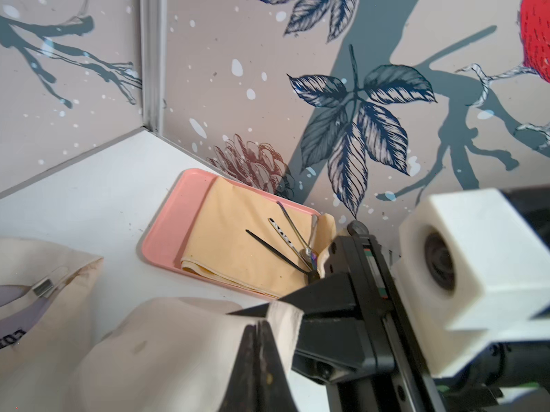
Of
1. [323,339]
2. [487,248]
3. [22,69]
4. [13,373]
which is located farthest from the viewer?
[22,69]

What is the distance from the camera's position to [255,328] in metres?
0.089

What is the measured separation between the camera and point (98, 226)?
1.315ft

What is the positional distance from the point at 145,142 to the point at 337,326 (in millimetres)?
643

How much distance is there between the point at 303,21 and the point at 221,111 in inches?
10.63

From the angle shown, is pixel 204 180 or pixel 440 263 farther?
pixel 204 180

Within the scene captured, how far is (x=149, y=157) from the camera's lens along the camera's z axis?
565 mm

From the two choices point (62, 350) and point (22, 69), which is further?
point (22, 69)

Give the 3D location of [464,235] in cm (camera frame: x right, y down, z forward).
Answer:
(5.3, 0.8, 7.0)

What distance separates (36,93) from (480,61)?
0.791 meters

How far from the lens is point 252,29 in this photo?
0.476 metres

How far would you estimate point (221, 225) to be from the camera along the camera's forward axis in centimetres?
49.8

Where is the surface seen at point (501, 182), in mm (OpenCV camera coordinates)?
(439, -44, 498)

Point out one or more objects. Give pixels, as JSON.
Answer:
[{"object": "cream cotton cap", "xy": [157, 356]}]

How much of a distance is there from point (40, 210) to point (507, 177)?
873 mm

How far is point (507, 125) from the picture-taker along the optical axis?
445 mm

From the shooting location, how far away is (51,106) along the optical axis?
428mm

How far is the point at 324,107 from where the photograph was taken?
519 millimetres
